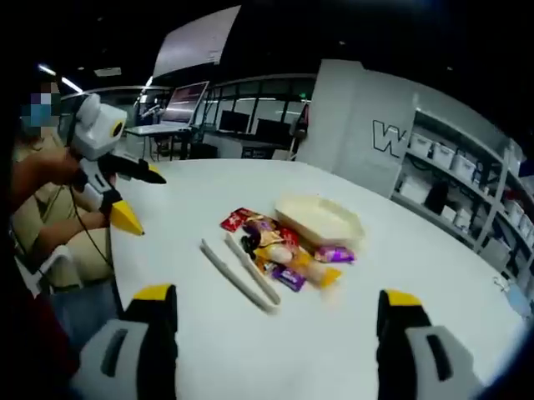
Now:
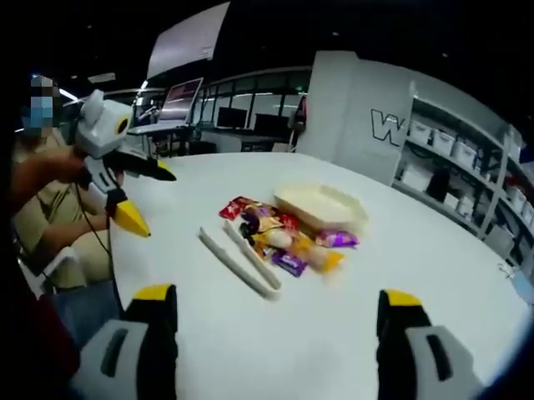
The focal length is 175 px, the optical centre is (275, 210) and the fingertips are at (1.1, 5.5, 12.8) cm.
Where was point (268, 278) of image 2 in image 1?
[268, 293]
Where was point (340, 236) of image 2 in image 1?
[338, 252]
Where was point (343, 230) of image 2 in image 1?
[341, 246]
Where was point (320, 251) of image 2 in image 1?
[319, 267]
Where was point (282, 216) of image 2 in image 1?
[282, 230]
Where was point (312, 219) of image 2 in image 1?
[311, 234]
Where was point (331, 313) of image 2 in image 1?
[327, 327]
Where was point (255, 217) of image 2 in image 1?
[257, 230]
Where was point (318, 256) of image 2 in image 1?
[316, 272]
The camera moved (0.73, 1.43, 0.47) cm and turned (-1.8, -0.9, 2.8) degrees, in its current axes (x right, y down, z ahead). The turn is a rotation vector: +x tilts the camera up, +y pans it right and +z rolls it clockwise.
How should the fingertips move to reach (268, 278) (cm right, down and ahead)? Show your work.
Match in image 1: (268, 293)
Lens distortion: small
With the camera's turn undone = (268, 293) rotated by (1.8, 0.9, -2.8) degrees = (275, 287)
Disparity in y = 287 − 278 = 9 px, too small to triangulate
Depth by eye ≈ 19.2 cm
Right of the camera ≈ -0.8 cm
Down from the camera ≈ 7.9 cm
From the fingertips = (right, down, depth) − fingertips = (-0.8, 7.9, 19.2) − (1.1, 5.5, 12.8) = (-1.9, 2.4, 6.4) cm
Between the fingers? no
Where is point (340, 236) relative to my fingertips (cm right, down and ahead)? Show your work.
Match in image 1: (338, 252)
Lens distortion: small
With the camera's turn undone = (338, 252) rotated by (1.8, 0.9, -2.8) degrees = (343, 243)
Disparity in y = 243 − 236 = 7 px, too small to triangulate
Depth by eye ≈ 27.2 cm
Right of the camera ≈ 10.8 cm
Down from the camera ≈ 4.3 cm
From the fingertips = (right, down, depth) − fingertips = (10.8, 4.3, 27.2) − (1.1, 5.5, 12.8) = (9.7, -1.2, 14.4) cm
Between the fingers? no
